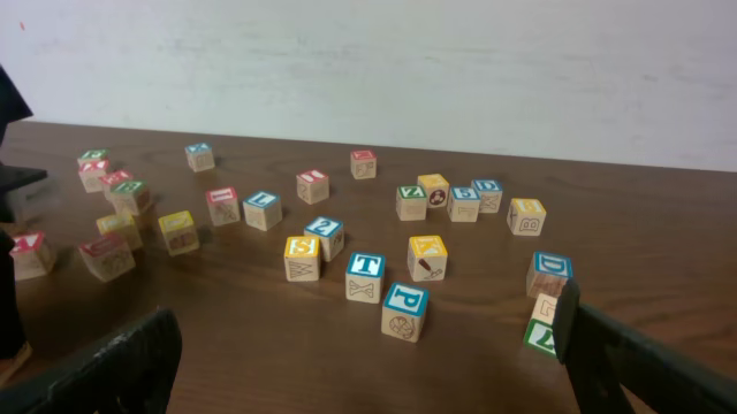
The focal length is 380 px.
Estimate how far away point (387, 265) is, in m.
0.368
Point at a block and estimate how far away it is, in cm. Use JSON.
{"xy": [405, 303], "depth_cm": 28.1}
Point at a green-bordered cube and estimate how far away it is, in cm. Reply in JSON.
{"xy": [410, 193], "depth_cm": 42.2}
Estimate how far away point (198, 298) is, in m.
0.326
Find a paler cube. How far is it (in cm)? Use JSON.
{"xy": [261, 205], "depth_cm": 39.9}
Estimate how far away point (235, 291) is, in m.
0.333
